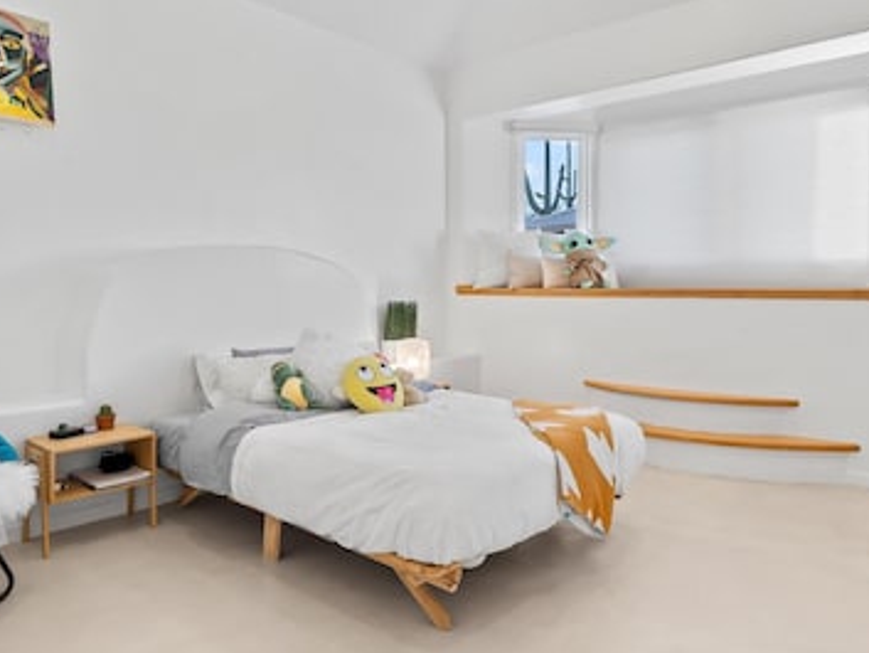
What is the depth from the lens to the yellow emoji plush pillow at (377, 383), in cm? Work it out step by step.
Edges: (339, 384), (404, 385)
Real size across the line of sight ≈ 30.2 cm
Size in pixels = √((404 − 339)² + (385 − 384)²) = 65 px
Focal length ≈ 680 px
Distance from the camera = focal length × real size / size in pixels = 680 × 30.2 / 65 = 315.9 cm
